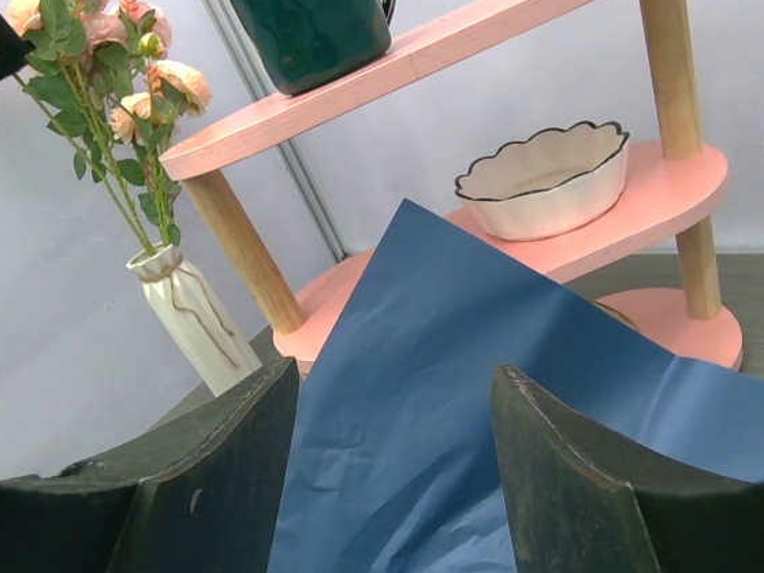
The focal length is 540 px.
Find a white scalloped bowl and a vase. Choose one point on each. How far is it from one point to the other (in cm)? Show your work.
White scalloped bowl: at (528, 171), depth ≈ 49.3 cm
Vase: at (178, 291), depth ≈ 68.7 cm
Offset in the image plane ≈ 41.7 cm
Depth offset = 68.7 - 49.3 = 19.4 cm
Straight-line distance = √(offset in the image plane² + depth offset²) = √(41.7² + 19.4²) = 46.0 cm
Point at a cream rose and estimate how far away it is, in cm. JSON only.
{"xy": [185, 78], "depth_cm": 63.3}
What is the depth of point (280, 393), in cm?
13.0
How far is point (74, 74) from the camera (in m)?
0.631
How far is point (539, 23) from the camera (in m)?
0.300
